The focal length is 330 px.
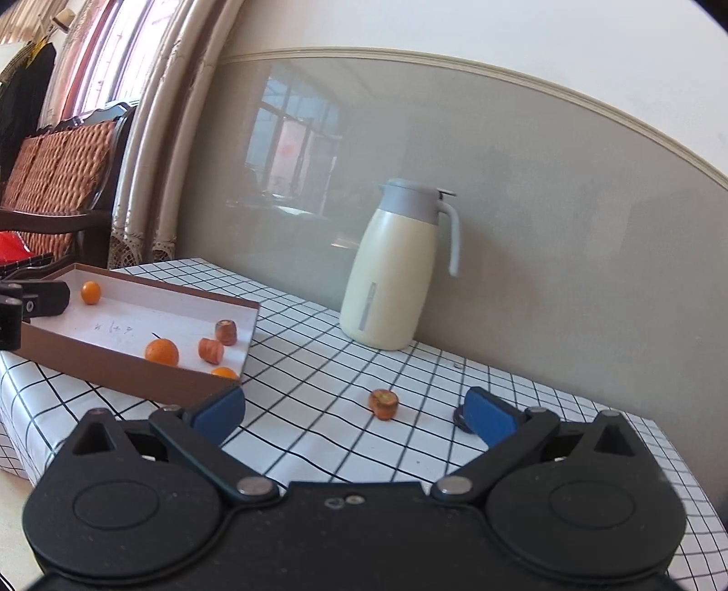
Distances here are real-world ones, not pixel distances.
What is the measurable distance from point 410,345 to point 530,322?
9.23 inches

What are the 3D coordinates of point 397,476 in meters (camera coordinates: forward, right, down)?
(0.285, 0.038, 0.155)

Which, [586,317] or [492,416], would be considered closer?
[492,416]

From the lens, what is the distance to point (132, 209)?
68.2 cm

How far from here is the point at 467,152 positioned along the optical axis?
564 mm

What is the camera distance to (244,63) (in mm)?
685

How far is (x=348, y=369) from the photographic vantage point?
1.527 feet

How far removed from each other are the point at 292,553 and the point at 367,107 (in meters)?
0.73

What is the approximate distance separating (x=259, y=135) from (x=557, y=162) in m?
0.65

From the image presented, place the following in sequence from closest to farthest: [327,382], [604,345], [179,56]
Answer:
1. [327,382]
2. [604,345]
3. [179,56]

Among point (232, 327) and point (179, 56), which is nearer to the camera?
point (232, 327)

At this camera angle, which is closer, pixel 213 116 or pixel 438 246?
pixel 438 246

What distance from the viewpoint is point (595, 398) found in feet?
1.81

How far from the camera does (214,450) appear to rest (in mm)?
66

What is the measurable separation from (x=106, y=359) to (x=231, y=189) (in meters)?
0.60

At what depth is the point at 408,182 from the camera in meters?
0.49

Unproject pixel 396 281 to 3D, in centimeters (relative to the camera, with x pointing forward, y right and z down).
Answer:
(52.0, 6.0, -4.2)

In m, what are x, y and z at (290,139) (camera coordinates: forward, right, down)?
(0.680, -0.147, -0.377)

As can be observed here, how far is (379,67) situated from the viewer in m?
0.58

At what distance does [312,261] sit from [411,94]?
409mm

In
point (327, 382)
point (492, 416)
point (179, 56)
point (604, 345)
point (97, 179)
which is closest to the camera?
point (492, 416)

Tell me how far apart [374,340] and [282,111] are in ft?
1.83

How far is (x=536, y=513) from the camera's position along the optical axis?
45 millimetres
